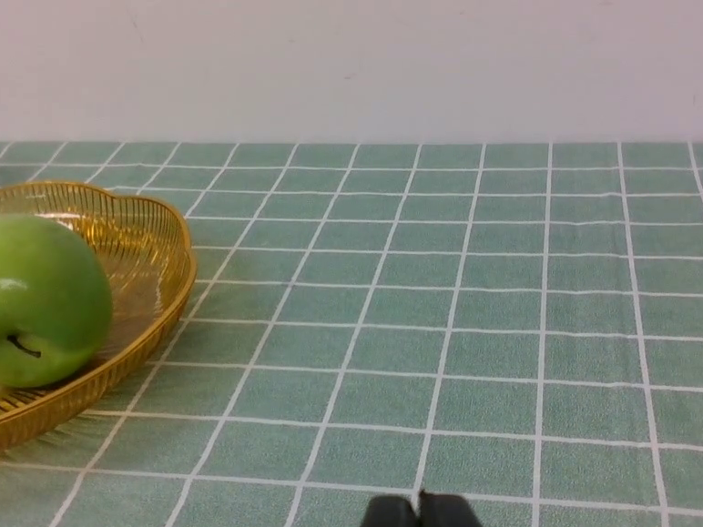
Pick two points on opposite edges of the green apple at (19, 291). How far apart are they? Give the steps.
Real size ≈ 8.0 cm
Endpoints: (19, 214), (19, 387)
Size in pixels = 387 − 214 = 173 px
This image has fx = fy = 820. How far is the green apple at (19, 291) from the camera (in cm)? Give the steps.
Depth = focal length × real size / size in pixels = 820 × 8.0 / 173 = 37.9 cm
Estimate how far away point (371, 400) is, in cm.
37.4
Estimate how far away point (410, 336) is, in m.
0.412
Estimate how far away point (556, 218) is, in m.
0.496
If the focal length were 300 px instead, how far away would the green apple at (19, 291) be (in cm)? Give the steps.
Depth = focal length × real size / size in pixels = 300 × 8.0 / 173 = 13.9 cm
